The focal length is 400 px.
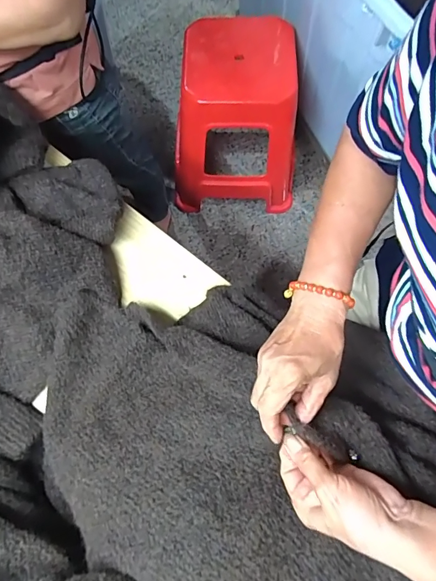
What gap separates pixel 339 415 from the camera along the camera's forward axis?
1.386 ft

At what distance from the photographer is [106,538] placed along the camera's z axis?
16.11 inches

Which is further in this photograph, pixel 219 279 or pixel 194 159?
pixel 194 159

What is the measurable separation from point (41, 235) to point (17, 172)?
15.8 cm

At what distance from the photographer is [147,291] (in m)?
0.62

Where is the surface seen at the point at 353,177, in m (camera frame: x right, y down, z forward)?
(0.139, -0.118, 0.412)

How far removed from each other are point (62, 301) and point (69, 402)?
0.14 m

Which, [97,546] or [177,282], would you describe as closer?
[97,546]

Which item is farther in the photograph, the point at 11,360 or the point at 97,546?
the point at 11,360

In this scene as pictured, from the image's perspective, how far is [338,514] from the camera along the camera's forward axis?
1.150 ft

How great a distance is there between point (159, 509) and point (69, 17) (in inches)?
24.36

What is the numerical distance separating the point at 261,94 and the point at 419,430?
2.901 feet

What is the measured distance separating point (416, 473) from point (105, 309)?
1.393ft

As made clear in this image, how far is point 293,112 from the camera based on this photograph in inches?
41.63

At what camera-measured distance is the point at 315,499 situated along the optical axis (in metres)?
0.38

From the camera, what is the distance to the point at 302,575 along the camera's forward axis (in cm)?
39.3

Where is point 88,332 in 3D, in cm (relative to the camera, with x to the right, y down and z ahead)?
(-18.8, 5.9, 57.5)

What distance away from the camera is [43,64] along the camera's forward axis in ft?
2.07

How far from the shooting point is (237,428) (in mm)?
441

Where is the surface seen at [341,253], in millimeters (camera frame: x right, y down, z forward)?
(124, -39, 406)

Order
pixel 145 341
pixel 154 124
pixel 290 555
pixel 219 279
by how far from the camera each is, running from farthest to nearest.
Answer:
pixel 154 124 > pixel 219 279 > pixel 145 341 > pixel 290 555

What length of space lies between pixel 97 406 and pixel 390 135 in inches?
17.85

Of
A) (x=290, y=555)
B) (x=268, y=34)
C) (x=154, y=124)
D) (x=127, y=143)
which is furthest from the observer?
(x=154, y=124)
